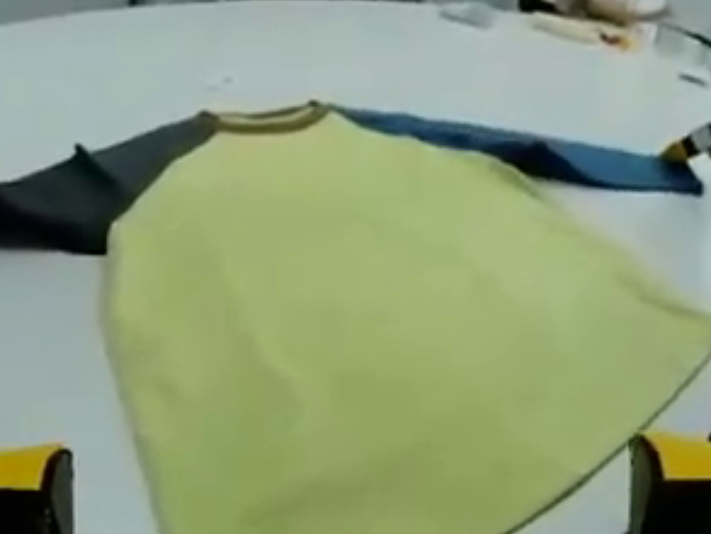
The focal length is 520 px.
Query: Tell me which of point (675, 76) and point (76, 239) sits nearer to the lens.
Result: point (76, 239)
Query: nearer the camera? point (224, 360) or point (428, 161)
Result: point (224, 360)
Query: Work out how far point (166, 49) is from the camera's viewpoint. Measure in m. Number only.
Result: 0.675
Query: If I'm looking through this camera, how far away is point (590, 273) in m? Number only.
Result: 0.345
